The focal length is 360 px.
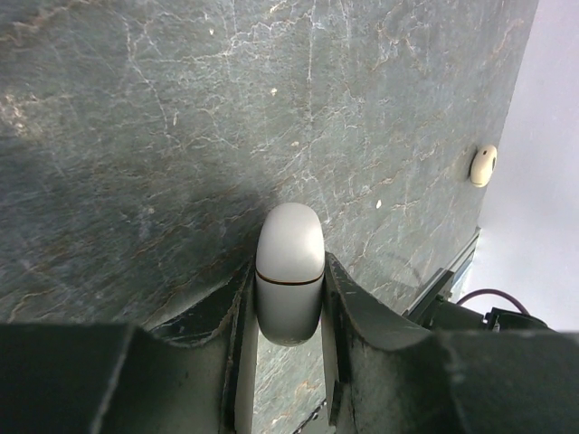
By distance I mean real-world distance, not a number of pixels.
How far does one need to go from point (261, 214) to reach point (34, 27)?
0.094 metres

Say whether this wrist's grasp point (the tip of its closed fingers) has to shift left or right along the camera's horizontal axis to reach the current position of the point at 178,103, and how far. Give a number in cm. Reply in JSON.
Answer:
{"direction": "left", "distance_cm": 3.2}

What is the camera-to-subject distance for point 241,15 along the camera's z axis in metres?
0.113

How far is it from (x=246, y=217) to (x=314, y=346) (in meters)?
0.124

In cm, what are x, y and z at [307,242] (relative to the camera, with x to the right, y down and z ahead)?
(0.4, 0.8, 12.2)

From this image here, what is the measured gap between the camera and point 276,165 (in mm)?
147

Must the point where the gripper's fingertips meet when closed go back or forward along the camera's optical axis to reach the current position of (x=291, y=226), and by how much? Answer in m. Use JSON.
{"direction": "back", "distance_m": 0.027}

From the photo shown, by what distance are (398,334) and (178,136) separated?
0.082 m

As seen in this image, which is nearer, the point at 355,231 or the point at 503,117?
the point at 355,231

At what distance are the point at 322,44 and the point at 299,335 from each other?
0.117 m

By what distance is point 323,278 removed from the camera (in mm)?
127

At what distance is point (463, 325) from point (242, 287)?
39.6 cm

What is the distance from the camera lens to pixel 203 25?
0.338 feet

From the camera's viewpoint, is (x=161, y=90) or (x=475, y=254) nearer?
(x=161, y=90)

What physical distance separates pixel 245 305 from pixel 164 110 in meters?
0.062

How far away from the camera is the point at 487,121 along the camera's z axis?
18.17 inches

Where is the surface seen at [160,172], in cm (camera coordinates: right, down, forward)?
(-4.0, -1.4, 10.5)

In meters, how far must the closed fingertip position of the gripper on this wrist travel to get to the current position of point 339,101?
0.082

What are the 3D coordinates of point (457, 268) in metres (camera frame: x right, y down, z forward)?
(0.270, 0.084, 0.586)

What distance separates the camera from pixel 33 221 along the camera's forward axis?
82 millimetres

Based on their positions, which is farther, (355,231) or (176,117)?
(355,231)

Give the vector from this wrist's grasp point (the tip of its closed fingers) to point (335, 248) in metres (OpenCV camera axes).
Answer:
(0.026, -0.001, 0.061)

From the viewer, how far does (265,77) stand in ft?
0.421

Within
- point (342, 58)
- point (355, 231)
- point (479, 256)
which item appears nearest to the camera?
point (342, 58)

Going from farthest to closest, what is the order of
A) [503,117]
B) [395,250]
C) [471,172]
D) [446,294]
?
[503,117] → [446,294] → [471,172] → [395,250]

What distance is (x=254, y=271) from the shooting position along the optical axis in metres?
0.132

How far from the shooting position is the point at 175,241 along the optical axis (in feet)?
0.383
